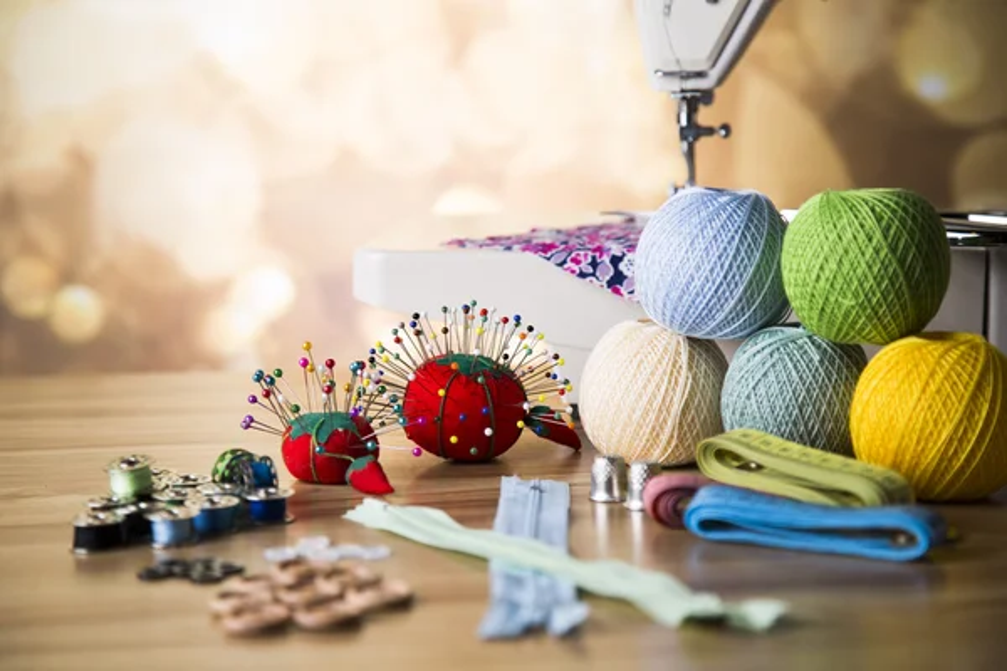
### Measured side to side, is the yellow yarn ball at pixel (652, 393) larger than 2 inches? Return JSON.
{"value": true}

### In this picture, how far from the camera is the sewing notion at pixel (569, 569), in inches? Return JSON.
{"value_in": 31.1}

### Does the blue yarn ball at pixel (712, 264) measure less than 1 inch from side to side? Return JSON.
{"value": false}

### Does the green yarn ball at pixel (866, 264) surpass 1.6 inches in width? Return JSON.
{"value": true}

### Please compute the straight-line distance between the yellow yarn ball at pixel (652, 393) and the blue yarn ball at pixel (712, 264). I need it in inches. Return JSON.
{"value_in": 2.6}

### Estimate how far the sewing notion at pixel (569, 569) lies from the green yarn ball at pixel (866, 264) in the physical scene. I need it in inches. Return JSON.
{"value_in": 9.1}

